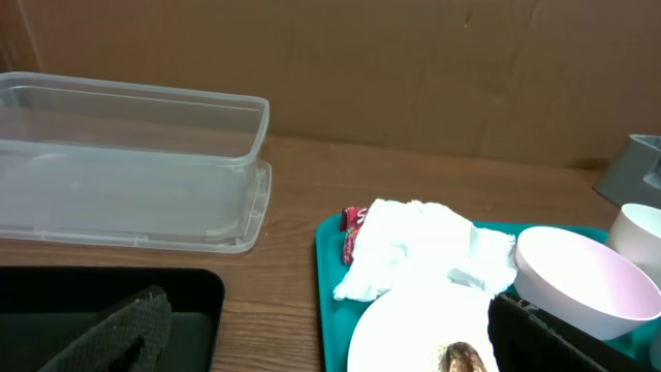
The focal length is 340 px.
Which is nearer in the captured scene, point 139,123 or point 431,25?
point 139,123

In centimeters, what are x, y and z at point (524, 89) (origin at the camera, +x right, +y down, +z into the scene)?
(33.7, -17.2, 58.5)

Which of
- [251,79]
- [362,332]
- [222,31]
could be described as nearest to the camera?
[362,332]

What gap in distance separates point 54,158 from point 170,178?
0.092m

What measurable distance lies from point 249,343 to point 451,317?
16.7 centimetres

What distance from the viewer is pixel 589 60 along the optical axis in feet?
1.852

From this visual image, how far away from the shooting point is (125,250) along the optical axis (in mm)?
321

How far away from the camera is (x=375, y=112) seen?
597 millimetres

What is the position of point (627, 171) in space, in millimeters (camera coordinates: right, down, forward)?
(478, -26, 538)

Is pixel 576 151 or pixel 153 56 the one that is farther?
pixel 576 151

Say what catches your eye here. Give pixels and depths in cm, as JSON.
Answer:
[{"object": "tub", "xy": [125, 155], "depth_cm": 27.3}, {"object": "napkins", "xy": [423, 253], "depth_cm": 32.7}]

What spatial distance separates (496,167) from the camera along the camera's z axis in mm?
616

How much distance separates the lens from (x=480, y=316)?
28.4 cm

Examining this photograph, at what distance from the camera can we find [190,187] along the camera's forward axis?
296 mm

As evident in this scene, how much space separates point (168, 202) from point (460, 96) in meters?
0.499

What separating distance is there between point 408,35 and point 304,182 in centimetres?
28.7

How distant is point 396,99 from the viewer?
585 millimetres

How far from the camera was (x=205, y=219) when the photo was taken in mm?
321
